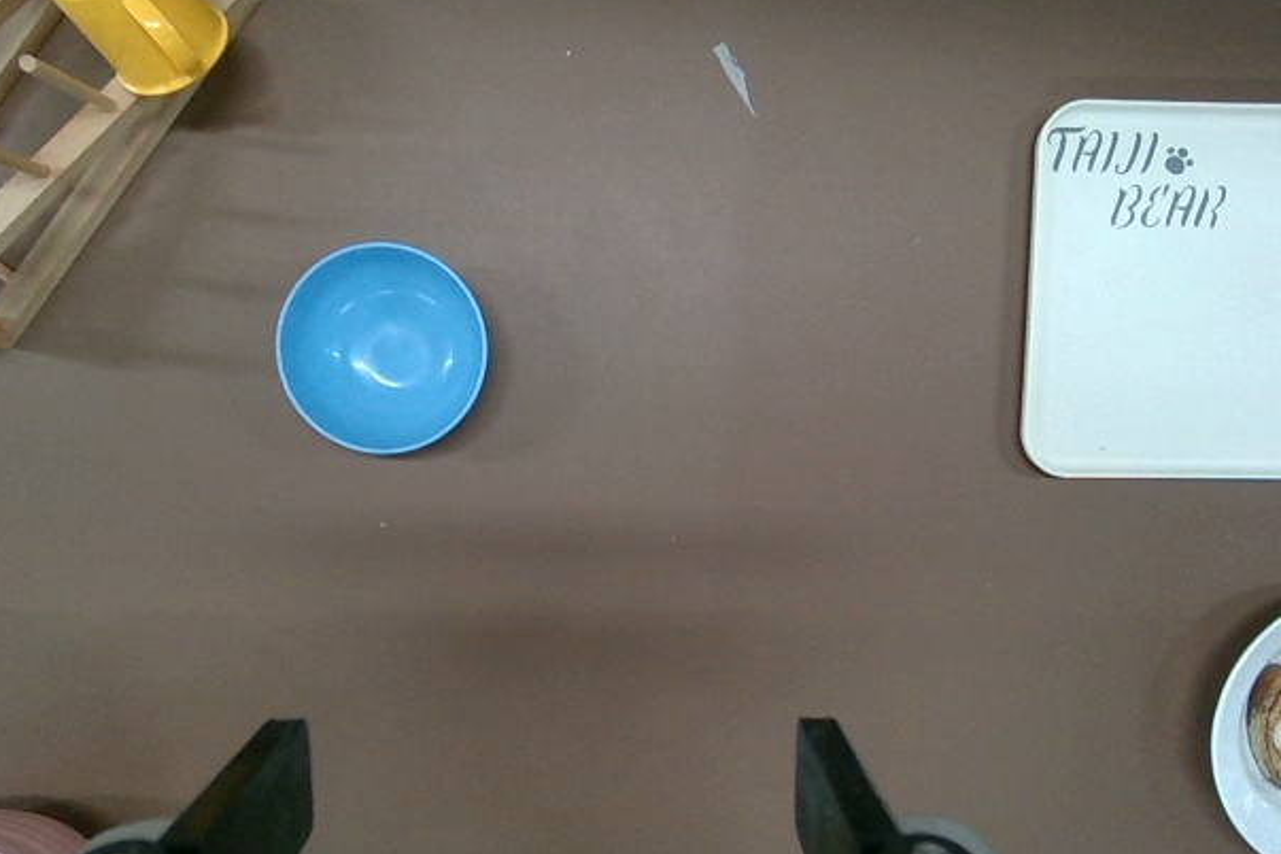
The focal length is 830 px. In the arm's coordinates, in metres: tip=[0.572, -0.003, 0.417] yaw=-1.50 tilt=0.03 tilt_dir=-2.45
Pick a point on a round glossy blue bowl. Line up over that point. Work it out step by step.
Round glossy blue bowl: pixel (381, 332)
Spot straight below the gripper: (585, 449)
Error right in the picture ≈ -0.136 m
Error up in the picture ≈ 0.086 m
Picture right, in the arm's axes = (cos(yaw), sin(yaw)) = (cos(-1.50), sin(-1.50)) = (0.071, -0.997)
Picture up, in the arm's axes = (-sin(yaw), cos(yaw)) = (0.997, 0.071)
Move = error right · picture right + error up · picture up = -0.136 · (0.071, -0.997) + 0.086 · (0.997, 0.071) = (0.076, 0.142) m
Target = tip + move = (0.572, -0.003) + (0.076, 0.142) = (0.648, 0.139) m
Distance to move = √(0.076² + 0.142²) = 0.161 m
Lined up before moving (within 0.02 m)? 0.161 ≥ 0.02, so no
